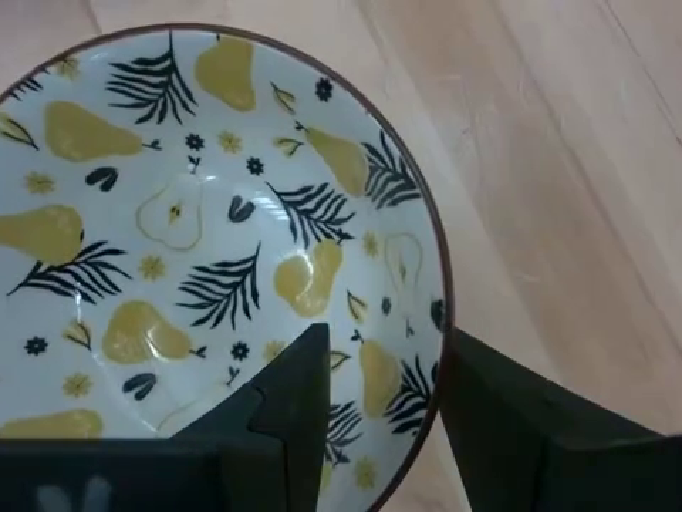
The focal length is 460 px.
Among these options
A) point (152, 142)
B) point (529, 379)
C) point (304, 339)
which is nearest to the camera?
point (529, 379)

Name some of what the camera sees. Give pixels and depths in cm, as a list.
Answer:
- pear-patterned bowl (166, 242): 13.3 cm

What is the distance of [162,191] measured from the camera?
0.130m

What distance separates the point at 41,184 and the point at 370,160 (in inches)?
3.27

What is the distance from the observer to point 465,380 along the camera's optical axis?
0.084 metres

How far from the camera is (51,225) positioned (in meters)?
0.121

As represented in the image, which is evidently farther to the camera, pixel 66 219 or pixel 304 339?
pixel 66 219

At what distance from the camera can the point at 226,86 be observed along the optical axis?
111 mm

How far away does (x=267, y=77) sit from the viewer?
10.8 cm

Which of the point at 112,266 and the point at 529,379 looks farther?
the point at 112,266

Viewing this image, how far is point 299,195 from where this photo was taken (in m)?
0.128

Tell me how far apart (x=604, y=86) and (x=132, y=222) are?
5.54 inches

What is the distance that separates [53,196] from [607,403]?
0.518 ft

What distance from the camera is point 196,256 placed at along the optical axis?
0.440 ft

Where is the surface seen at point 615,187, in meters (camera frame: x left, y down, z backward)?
(-0.078, -0.019, -0.131)

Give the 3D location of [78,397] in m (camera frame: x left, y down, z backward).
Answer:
(0.070, 0.038, -0.123)

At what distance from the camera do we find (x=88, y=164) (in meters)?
0.119
